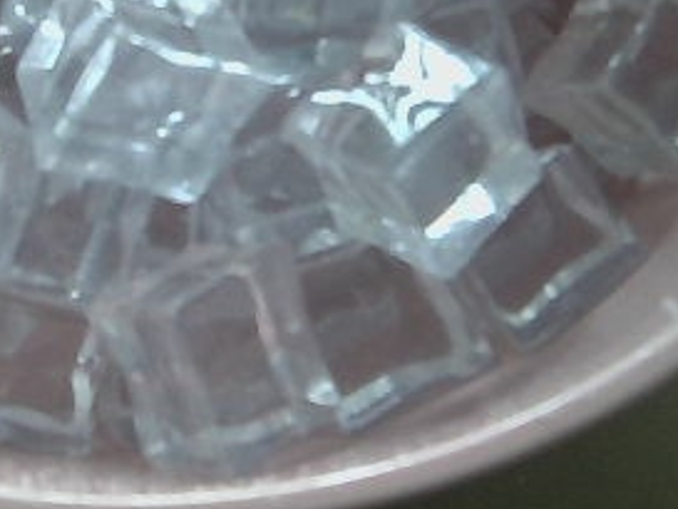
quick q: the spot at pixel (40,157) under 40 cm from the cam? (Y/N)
Y

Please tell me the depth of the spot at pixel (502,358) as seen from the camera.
~16.1 cm

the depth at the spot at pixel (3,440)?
~15.6 cm

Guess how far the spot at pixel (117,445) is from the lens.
~16.0 cm

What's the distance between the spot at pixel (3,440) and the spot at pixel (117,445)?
~1.6 cm

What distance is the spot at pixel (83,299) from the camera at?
~15.4 cm

